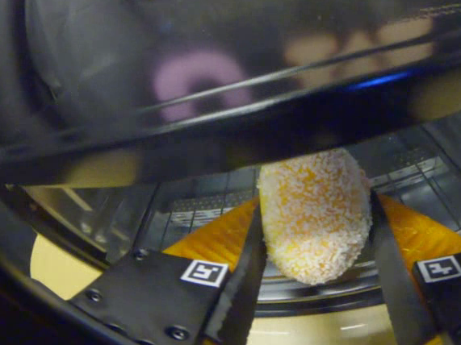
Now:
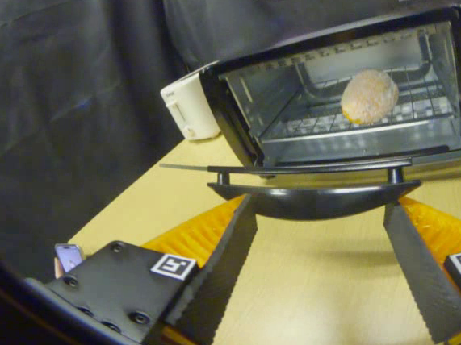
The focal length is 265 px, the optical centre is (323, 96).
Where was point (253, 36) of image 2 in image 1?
[124, 50]
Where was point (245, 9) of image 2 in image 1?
[114, 14]
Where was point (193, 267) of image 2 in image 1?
on the gripper
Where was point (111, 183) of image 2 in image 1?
out of view
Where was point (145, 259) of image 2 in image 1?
on the gripper
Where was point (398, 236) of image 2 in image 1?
on the gripper
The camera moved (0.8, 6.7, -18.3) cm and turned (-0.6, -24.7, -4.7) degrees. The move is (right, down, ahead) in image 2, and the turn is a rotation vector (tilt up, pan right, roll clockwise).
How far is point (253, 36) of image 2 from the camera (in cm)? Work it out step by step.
Match in image 1: (124, 50)
Lens distortion: too large to triangulate
Estimated depth ≈ 83.3 cm
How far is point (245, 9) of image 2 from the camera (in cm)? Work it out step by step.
Match in image 1: (114, 14)
Lens distortion: too large to triangulate
Estimated depth ≈ 79.1 cm
